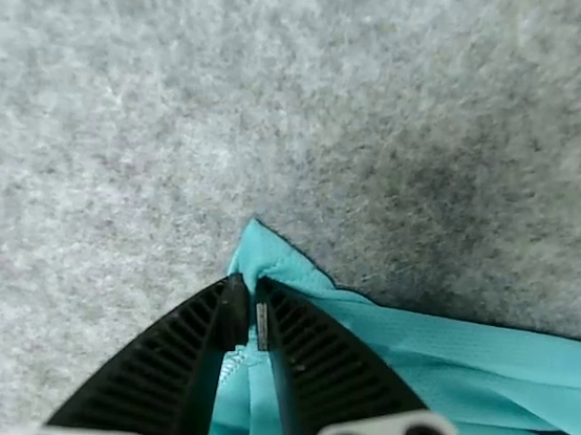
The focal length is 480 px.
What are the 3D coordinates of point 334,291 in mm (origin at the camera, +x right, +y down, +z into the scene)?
(12, 20, 130)

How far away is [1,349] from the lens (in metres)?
0.134

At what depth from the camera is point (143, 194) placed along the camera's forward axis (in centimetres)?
11.8

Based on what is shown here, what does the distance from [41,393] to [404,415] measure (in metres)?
0.115

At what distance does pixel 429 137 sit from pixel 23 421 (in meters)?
0.150

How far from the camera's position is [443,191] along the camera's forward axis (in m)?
0.119

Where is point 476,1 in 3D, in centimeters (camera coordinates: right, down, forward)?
(3.8, -4.4, 9.9)

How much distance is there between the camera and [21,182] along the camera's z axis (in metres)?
0.114

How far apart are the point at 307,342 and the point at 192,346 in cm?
2.5

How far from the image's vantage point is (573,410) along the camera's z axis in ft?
0.444

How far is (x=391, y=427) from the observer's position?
0.077m

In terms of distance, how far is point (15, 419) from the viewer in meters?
0.151

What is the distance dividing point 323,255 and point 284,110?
0.134 feet

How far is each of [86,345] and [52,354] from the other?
0.43 inches

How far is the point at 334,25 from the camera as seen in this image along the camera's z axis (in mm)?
100

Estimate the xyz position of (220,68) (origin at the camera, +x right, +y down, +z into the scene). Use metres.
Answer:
(-0.015, -0.033, 0.104)

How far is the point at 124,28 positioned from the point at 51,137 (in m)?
0.032

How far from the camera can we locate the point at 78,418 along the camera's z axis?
8.1cm
